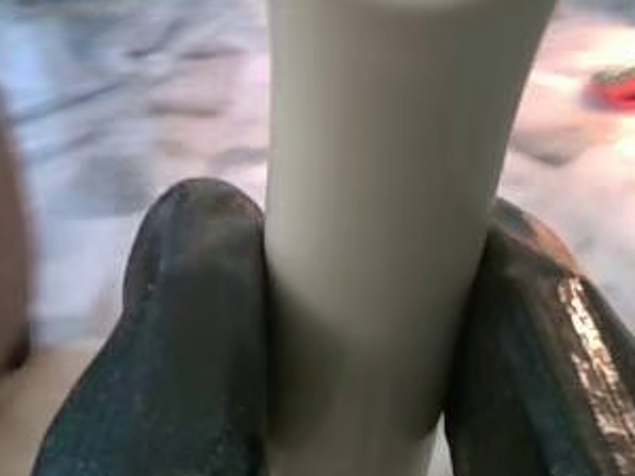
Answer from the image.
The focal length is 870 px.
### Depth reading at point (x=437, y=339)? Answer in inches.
In this image, the depth of point (x=437, y=339) is roughly 3.3 in.

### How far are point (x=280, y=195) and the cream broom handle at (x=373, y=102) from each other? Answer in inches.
The distance from point (x=280, y=195) to the cream broom handle at (x=373, y=102) is 0.6 in.

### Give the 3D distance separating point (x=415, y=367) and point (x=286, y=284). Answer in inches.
The Euclidean distance from point (x=415, y=367) to point (x=286, y=284) measures 0.6 in.

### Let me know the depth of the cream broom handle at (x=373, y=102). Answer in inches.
Looking through the camera, the cream broom handle at (x=373, y=102) is about 2.6 in away.

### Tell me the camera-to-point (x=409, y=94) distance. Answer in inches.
Along the camera's viewing axis, point (x=409, y=94) is 2.5 in out.

